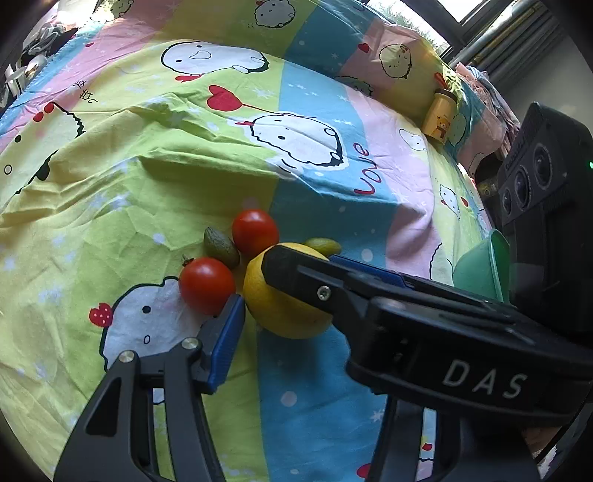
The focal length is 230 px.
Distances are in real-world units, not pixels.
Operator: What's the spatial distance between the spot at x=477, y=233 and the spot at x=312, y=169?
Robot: 0.417m
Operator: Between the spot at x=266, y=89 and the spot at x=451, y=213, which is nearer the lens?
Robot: The spot at x=266, y=89
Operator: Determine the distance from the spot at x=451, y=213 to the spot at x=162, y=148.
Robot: 0.388m
